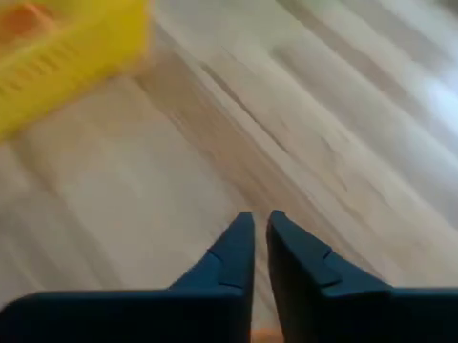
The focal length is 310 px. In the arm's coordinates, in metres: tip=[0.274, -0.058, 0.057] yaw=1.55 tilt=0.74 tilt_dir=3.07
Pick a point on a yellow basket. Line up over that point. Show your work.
Yellow basket: at (19, 67)
Where the gripper would land: (246, 250)
Error right in the image ≈ -0.117 m
Error up in the image ≈ 0.080 m
Image right, in the arm's axes = (cos(yaw), sin(yaw)) = (cos(1.55), sin(1.55)) = (0.021, 1.000)
Image up, in the arm's axes = (-sin(yaw), cos(yaw)) = (-1.000, 0.021)
Move = error right · image right + error up · image up = -0.117 · (0.021, 1.000) + 0.080 · (-1.000, 0.021) = (-0.082, -0.115) m
Target = tip + move = (0.274, -0.058) + (-0.082, -0.115) = (0.192, -0.173) m
Distance to move = √((-0.082)² + (-0.115)²) = 0.141 m
Lined up before moving (within 0.02 m)? 0.141 ≥ 0.02, so no
